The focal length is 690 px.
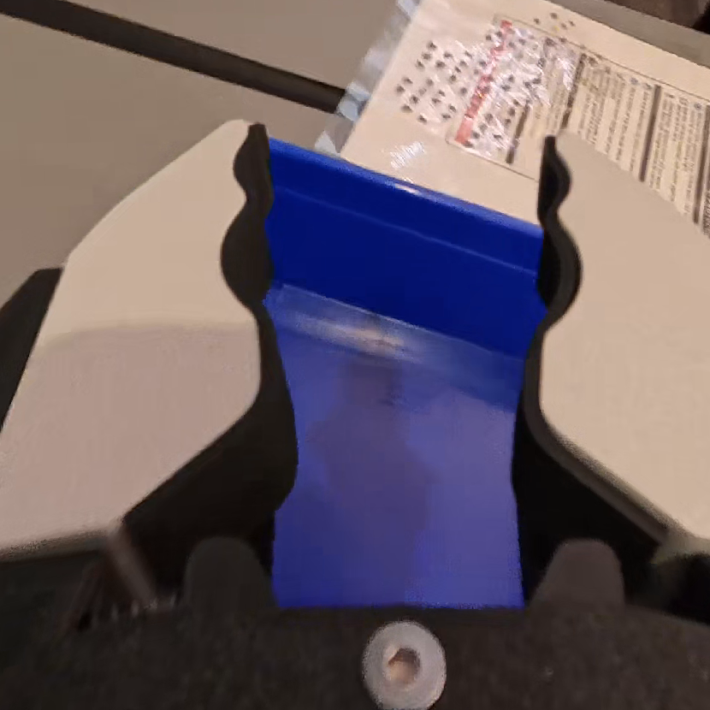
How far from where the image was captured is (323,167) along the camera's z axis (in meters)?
0.260

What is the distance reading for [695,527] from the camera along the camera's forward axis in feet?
0.213

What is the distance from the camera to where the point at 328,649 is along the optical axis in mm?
56

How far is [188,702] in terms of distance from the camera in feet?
0.180

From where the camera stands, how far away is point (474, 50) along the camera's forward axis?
0.418 m

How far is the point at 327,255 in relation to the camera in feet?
1.037
